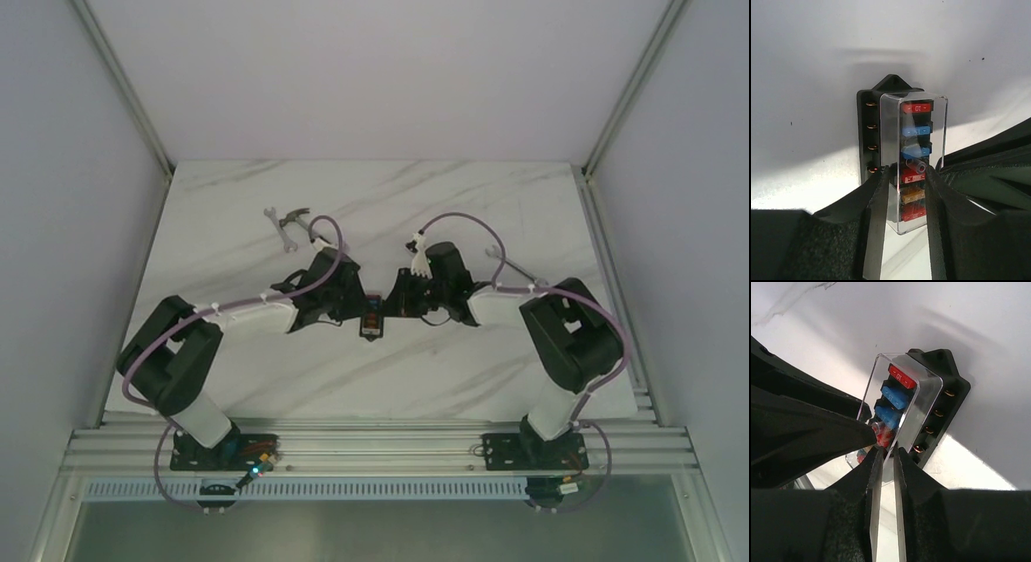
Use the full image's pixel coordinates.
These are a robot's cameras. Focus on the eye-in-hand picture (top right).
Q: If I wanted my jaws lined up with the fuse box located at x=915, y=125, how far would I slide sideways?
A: 1.2 cm to the right
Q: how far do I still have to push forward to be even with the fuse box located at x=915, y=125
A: 1.9 cm
